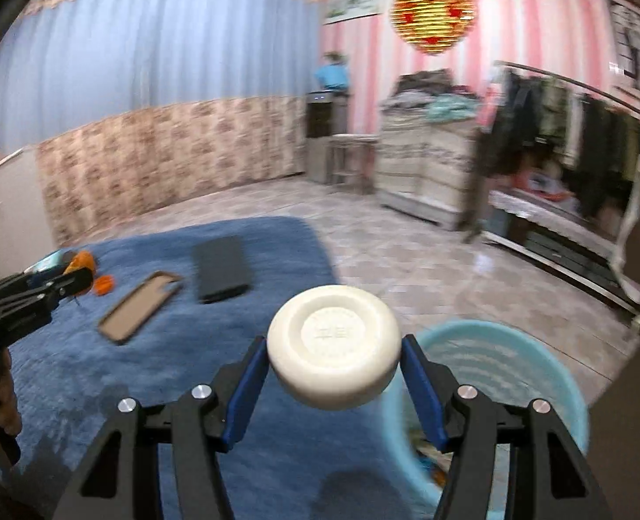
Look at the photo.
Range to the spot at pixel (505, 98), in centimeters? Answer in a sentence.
Relative to the camera, the spot at pixel (505, 98) sits at a depth of 113.9 centimeters.
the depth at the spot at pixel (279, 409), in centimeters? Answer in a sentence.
From the viewpoint of this photo, the spot at pixel (279, 409) is 21.1 centimeters away.
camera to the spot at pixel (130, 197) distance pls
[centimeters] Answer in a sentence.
The estimated depth of the spot at pixel (130, 197) from the camera is 191.9 centimeters.
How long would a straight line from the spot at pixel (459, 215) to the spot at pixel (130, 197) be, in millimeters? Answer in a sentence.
The estimated distance from the spot at pixel (130, 197) to the spot at pixel (459, 215) is 2719 millimeters.
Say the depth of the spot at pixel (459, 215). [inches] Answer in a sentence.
The spot at pixel (459, 215) sits 70.7 inches from the camera.
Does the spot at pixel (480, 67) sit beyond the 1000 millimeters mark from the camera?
yep
